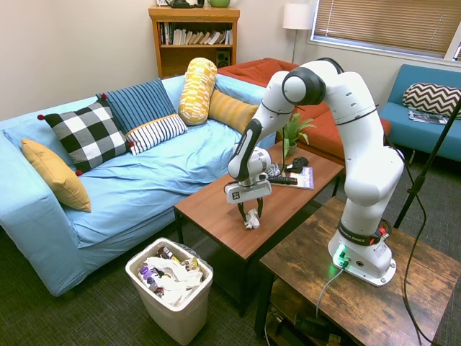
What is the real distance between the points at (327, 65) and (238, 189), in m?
0.596
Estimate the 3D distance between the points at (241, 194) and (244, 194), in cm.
1.3
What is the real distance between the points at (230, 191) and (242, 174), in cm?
17.7
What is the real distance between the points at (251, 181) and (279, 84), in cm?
43.6
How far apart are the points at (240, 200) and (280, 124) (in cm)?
40.0
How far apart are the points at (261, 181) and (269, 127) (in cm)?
32.3
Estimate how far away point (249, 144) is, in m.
0.980
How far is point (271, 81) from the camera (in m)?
0.900
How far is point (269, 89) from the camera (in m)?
0.910
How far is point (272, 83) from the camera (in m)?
0.893
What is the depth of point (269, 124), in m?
0.941
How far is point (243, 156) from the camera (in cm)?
101.1
